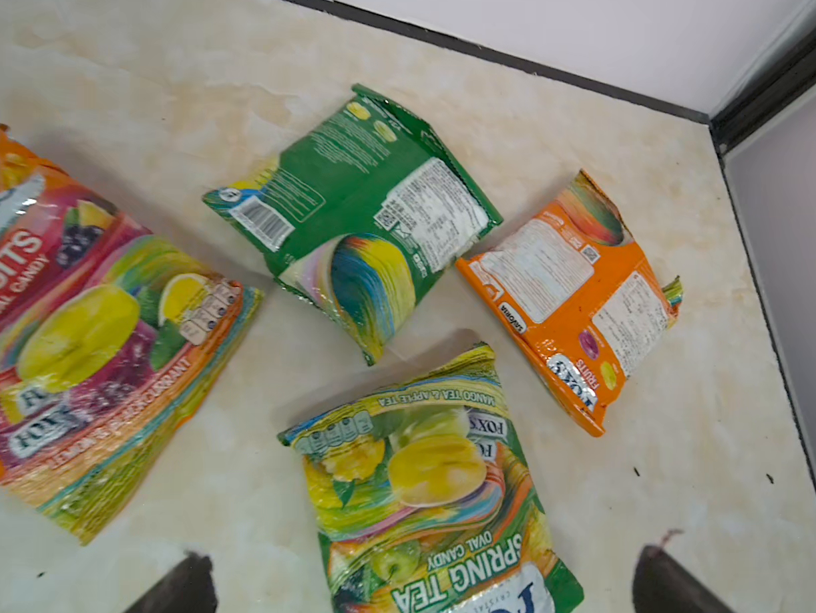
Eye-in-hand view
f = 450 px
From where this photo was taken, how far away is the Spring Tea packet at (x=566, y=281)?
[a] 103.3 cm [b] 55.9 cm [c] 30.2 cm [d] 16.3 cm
c

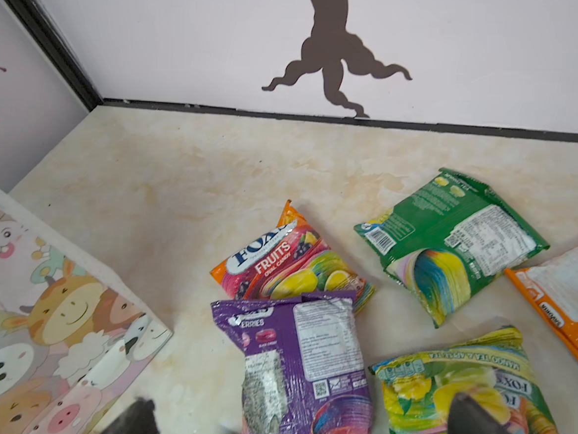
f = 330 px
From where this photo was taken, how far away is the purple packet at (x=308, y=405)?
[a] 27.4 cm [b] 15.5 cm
a

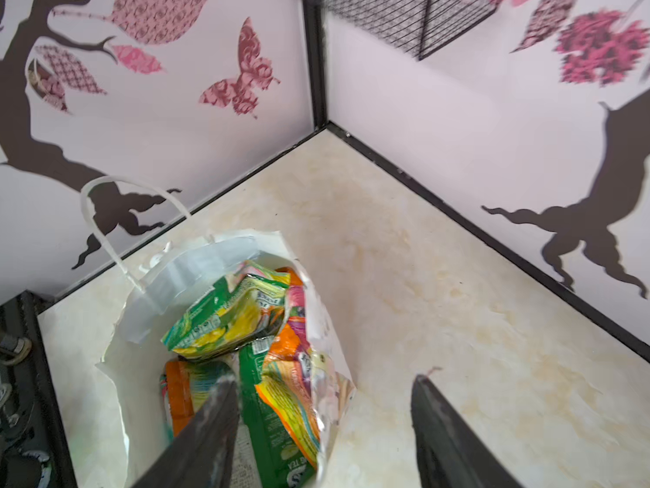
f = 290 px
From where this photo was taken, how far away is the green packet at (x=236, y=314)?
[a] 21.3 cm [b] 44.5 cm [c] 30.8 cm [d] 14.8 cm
c

